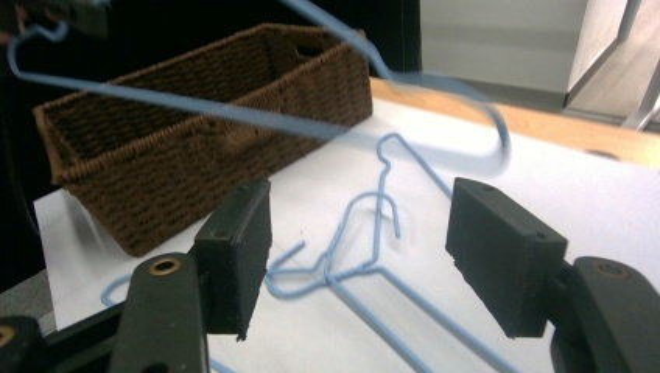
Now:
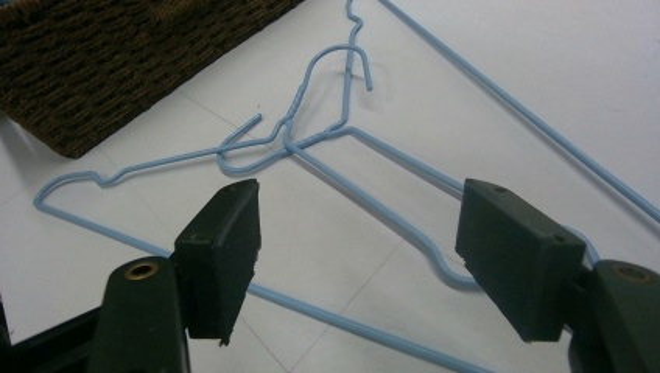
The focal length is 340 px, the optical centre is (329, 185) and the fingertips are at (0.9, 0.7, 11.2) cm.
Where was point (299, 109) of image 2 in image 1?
[338, 244]
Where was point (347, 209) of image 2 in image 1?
[377, 345]
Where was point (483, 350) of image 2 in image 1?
out of view
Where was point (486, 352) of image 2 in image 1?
out of view
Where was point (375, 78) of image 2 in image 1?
[402, 222]
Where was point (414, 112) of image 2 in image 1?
[434, 260]
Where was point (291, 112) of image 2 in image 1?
[332, 247]
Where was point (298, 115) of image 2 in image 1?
[336, 249]
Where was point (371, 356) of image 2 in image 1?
out of view
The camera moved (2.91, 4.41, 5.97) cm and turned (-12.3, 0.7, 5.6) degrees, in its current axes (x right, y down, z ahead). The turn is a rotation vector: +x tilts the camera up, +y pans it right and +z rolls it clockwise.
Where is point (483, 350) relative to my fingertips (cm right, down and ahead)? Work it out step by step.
Same point in image 1: out of view, so can't triangulate
Depth by eye ≈ 14.3 cm
Right of the camera = (x − centre x) × depth ÷ focal length = (483 − 329) × 14.3 ÷ 340 = 6.5 cm
Down from the camera = (y − centre y) × depth ÷ focal length = (350 − 185) × 14.3 ÷ 340 = 6.9 cm
From the fingertips = (right, down, depth) − fingertips = (6.5, 6.9, 14.3) − (0.9, 0.7, 11.2) = (5.6, 6.2, 3.1) cm
Would the fingertips close on that exact spot? no
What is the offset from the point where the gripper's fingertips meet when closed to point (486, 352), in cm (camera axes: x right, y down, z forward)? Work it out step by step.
Same point in image 1: out of view, so can't triangulate
Depth by eye ≈ 14.2 cm
Right of the camera = (x − centre x) × depth ÷ focal length = (486 − 329) × 14.2 ÷ 340 = 6.6 cm
Down from the camera = (y − centre y) × depth ÷ focal length = (352 − 185) × 14.2 ÷ 340 = 7.0 cm
From the fingertips = (right, down, depth) − fingertips = (6.6, 7.0, 14.2) − (0.9, 0.7, 11.2) = (5.7, 6.3, 3.0) cm
Would the fingertips close on that exact spot? no
